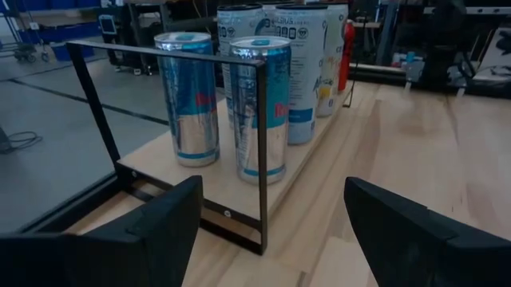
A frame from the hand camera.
Input: How far do the fingertips need to slide left or right to match up with the tall blue canned beverage at x=187, y=74?
Output: Left: 7.4 cm.
Input: What advance is still needed to bring the fingertips level with the red can?
Output: 37.8 cm.
Input: Where does the red can sit, left or right, with respect to the gripper?
Output: Right.
Input: Which direction, up or down in its own view, must the hand go to point right at the tall blue canned beverage at x=187, y=74?
Output: Up.
Input: In the wrist cam view, is the red can up or down from where the gripper points, and by how much?
Output: Up: 5.8 cm.
